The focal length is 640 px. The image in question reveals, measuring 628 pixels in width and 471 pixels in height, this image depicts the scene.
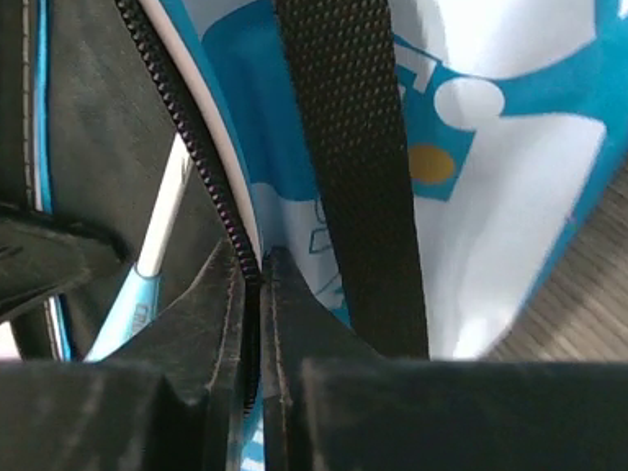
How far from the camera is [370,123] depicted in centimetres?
13.9

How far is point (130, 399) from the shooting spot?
3.4cm

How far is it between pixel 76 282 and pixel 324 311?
15.6 cm

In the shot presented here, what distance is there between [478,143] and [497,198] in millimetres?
17

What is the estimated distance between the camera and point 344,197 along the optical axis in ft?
0.480

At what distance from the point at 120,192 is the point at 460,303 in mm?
114

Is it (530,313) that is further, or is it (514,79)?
(530,313)

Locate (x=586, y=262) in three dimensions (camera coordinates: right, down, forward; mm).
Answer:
(77, 7, 189)

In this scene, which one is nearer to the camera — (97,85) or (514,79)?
(514,79)

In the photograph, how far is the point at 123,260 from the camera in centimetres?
22.8

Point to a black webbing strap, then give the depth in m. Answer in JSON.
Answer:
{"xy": [319, 31], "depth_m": 0.127}

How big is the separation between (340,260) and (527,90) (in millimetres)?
58

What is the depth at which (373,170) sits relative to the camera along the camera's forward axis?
0.475 ft

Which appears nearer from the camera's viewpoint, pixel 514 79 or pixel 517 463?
pixel 517 463

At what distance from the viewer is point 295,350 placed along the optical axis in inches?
3.30

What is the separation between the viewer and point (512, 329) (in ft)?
0.694

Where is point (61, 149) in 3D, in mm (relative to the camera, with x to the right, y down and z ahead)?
(-85, -29, 209)

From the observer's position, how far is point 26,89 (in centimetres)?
19.6
